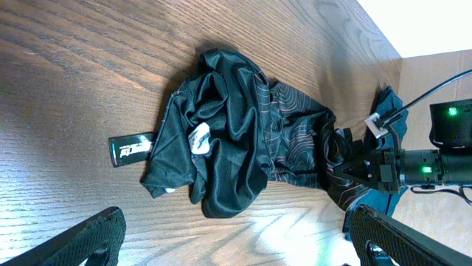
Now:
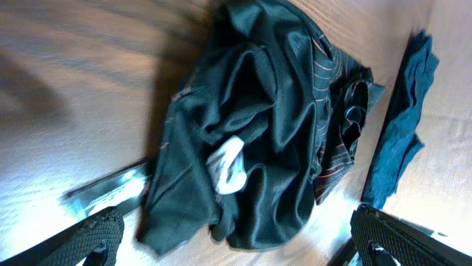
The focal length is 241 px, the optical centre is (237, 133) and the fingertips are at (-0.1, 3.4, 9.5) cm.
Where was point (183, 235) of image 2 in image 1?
[169, 181]
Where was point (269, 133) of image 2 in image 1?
[227, 125]
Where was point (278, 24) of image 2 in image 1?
[233, 64]
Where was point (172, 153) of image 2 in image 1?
[168, 125]
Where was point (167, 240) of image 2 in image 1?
[158, 183]
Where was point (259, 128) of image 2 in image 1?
[220, 120]
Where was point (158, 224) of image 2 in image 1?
[155, 170]
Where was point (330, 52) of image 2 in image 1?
[265, 80]
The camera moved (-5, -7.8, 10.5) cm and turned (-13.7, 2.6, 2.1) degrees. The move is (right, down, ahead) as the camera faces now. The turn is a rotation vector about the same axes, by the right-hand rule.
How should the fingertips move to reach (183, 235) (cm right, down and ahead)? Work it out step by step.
Match in image 1: (169, 181)
Lens distortion: small
With the camera's turn undone = (169, 181) rotated by (13.7, -2.6, -2.1) degrees = (159, 126)
Shift in y = 126 - 235 = -109 px
Pixels from centre = 126 - 133 = -7 px
Depth = (focal length * move down - pixels from centre * move ahead) / shift = (241 * (-7.8) - (-7) * 10.5) / (-109) = (-1879.8 - (-73.5)) / (-109) = -1806.3 / (-109) = 16.6 cm
Right of the camera = (x - centre x) * depth / focal length = (183 - 237) * 16.6 / 241 = -3.7 cm
Down from the camera = (y - centre y) * depth / focal length = (235 - 133) * 16.6 / 241 = 7.0 cm
From the fingertips = (right, down, depth) - fingertips = (-3.7, 7.0, 16.6) - (-0.1, 3.4, 9.5) = (-3.6, 3.6, 7.1) cm
Would closing now pinch that exact spot? no
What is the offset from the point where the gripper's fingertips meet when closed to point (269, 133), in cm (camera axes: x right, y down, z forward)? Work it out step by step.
Match in image 1: (227, 125)
Lens distortion: small
With the camera's turn undone = (227, 125) rotated by (13.7, -2.6, -2.1) degrees = (214, 66)
Shift in y = 66 - 133 = -67 px
Pixels from centre = 66 - 133 = -67 px
Depth = (focal length * move down - pixels from centre * move ahead) / shift = (241 * (-7.8) - (-67) * 10.5) / (-67) = (-1879.8 - (-703.5)) / (-67) = -1176.3 / (-67) = 17.6 cm
Right of the camera = (x - centre x) * depth / focal length = (269 - 237) * 17.6 / 241 = 2.3 cm
Down from the camera = (y - centre y) * depth / focal length = (133 - 133) * 17.6 / 241 = 0.0 cm
From the fingertips = (right, down, depth) - fingertips = (2.3, 0.0, 17.6) - (-0.1, 3.4, 9.5) = (2.4, -3.4, 8.1) cm
Would closing now pinch that exact spot? no
